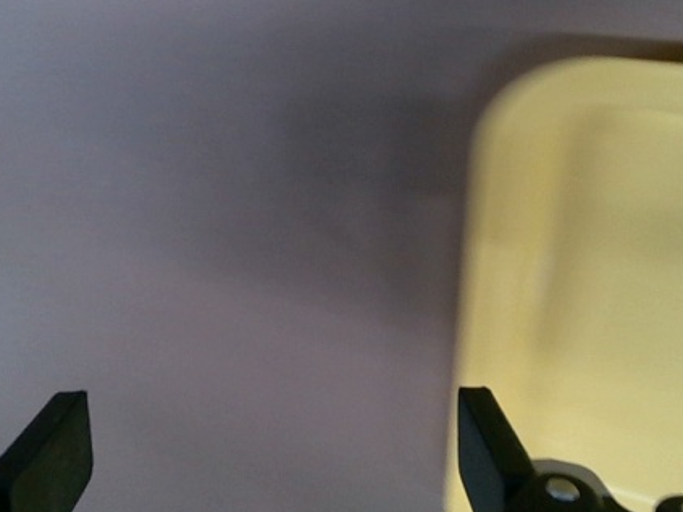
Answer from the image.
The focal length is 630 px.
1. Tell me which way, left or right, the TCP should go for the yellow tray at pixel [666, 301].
Pretty sure it's right.
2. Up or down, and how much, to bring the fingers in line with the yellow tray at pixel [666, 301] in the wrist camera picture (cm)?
A correction of 0.3cm up.
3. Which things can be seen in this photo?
A pale yellow tray or tub, a plain greyish-purple surface, and two black gripper fingers.
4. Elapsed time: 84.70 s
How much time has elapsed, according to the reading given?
84.70 s
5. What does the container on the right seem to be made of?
Probably plastic
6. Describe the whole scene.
A plain greyish-purple surface fills most of the view, with a soft shadow across it. A pale yellow container with a rounded corner is partly visible on the right, and it looks empty as far as can be seen. Two black gripper fingers reach in from the bottom edge.
